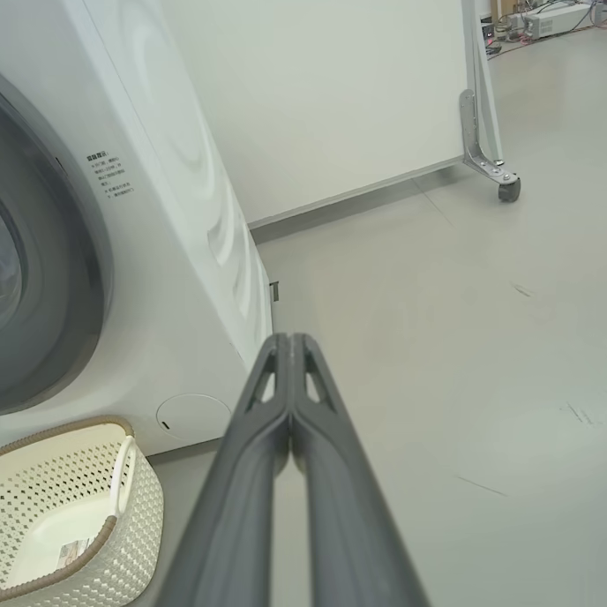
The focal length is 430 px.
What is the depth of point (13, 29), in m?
0.36
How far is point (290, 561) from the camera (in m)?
0.54
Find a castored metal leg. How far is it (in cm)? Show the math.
Position in the image: (475, 161)
Edge pixels: (459, 110), (508, 201)
Size in the image = √((508 - 459)² + (201 - 110)²) = 103 px
Actual size ≈ 25.5 cm
Depth = focal length · actual size / size in the image = 430 · 25.5 / 103 = 106.5 cm
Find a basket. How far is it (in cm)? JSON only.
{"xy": [48, 547], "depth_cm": 64.8}
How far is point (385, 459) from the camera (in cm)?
60.1
